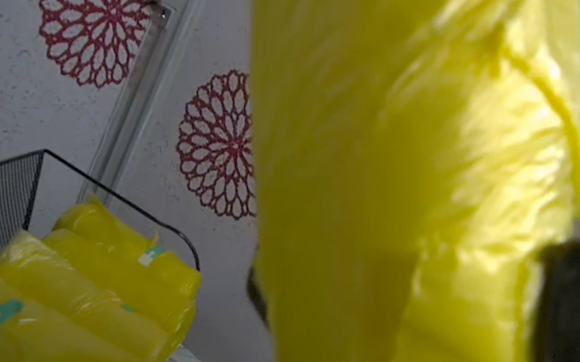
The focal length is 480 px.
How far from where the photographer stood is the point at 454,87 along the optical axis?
2.41 inches

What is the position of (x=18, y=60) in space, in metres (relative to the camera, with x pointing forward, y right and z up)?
(0.623, -0.307, 0.126)

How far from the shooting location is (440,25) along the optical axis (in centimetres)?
6.1

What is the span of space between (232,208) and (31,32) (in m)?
0.323

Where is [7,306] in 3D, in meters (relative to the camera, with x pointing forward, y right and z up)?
(0.325, -0.176, -0.077)

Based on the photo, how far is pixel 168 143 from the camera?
0.814m

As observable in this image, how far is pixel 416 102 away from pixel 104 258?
1.330 feet

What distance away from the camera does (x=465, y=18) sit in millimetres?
62

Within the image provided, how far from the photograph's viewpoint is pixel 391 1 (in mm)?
63

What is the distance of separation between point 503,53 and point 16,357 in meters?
0.335

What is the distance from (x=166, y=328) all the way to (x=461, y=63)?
368 mm

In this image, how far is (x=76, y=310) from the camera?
0.341m

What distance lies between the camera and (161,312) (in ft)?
1.308

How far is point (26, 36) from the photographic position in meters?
0.617

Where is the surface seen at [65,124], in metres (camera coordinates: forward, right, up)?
(0.712, -0.298, 0.067)

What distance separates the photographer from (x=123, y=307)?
14.18 inches
